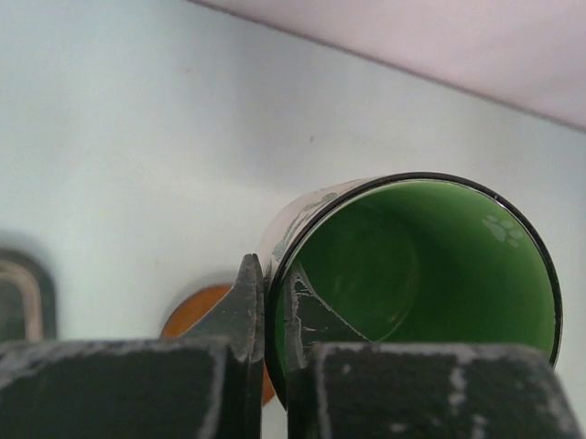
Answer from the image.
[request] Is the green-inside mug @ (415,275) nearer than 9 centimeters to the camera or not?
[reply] No.
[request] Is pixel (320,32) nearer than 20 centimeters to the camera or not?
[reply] No.
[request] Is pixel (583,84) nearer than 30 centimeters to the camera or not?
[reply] No.
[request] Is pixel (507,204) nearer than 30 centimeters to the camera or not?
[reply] Yes.
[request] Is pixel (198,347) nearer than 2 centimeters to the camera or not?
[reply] No.
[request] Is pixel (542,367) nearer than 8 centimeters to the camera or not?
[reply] Yes.
